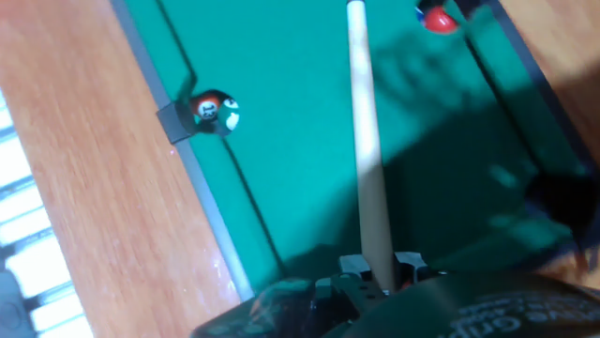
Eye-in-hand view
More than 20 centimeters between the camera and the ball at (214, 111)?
yes
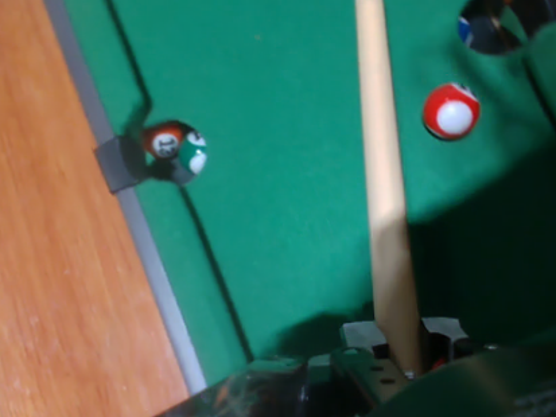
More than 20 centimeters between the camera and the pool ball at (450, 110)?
yes
